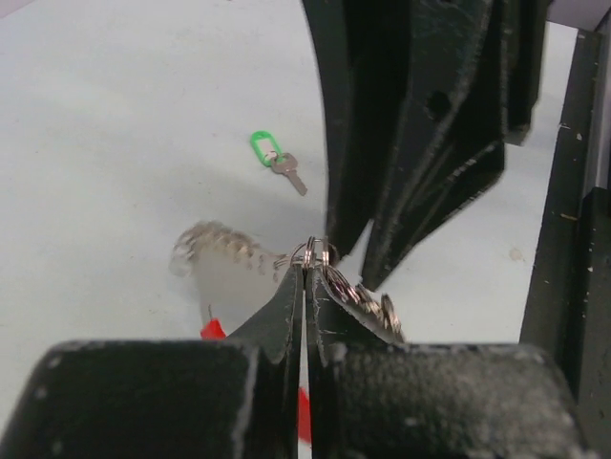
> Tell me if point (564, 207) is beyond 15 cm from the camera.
yep
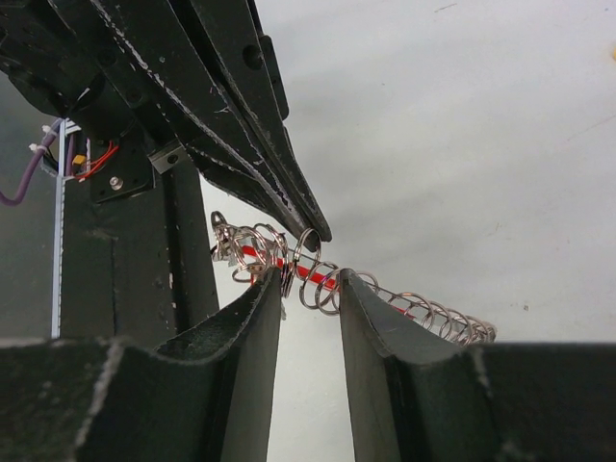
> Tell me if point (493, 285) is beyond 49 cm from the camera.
nope
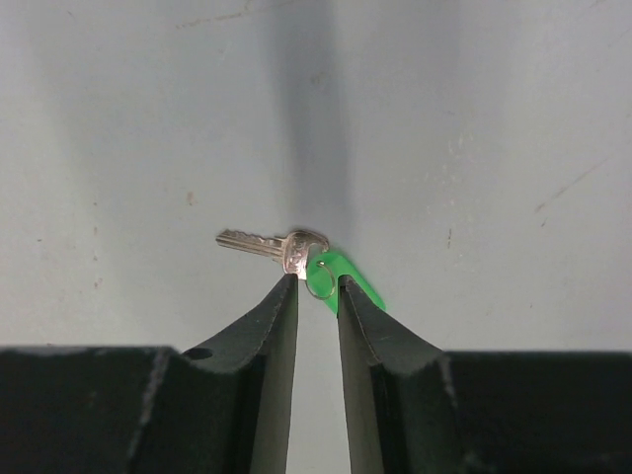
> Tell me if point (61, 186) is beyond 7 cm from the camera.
yep
